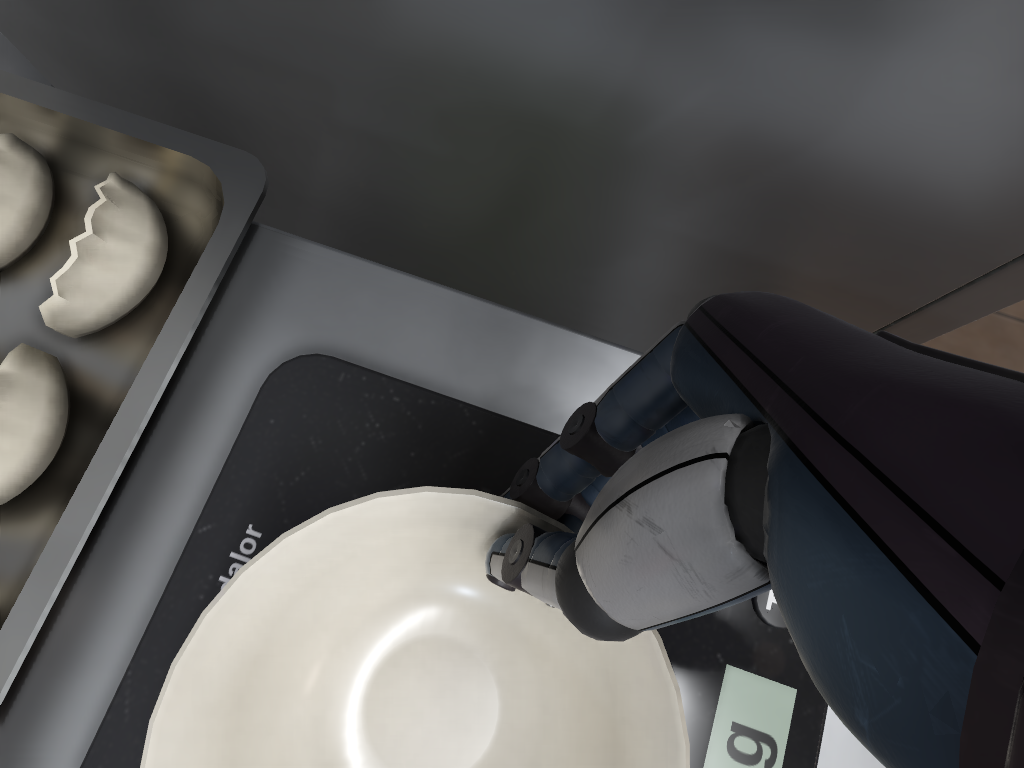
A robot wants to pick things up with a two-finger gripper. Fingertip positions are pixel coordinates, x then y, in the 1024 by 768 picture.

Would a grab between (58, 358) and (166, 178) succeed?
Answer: No

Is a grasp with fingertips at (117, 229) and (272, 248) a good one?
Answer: No

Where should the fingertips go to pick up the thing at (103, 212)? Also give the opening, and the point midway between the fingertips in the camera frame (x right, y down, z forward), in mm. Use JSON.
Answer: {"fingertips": [[58, 259], [217, 278]], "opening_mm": 62, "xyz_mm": [-147, -45, 226]}

